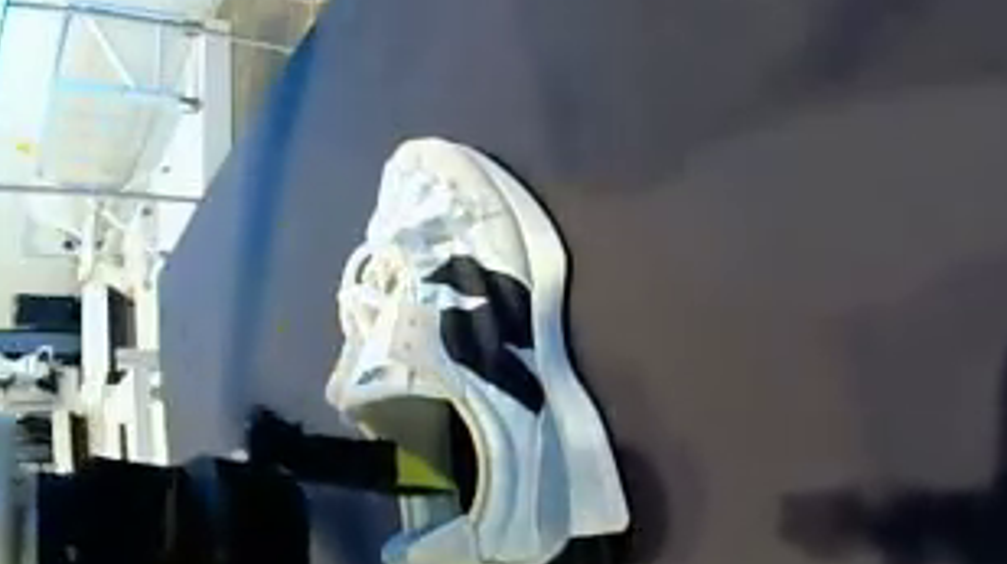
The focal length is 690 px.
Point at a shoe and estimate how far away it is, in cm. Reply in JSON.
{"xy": [451, 373], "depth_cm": 33.3}
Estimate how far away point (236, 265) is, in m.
0.844
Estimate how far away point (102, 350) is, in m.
3.766
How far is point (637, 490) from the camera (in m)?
0.348
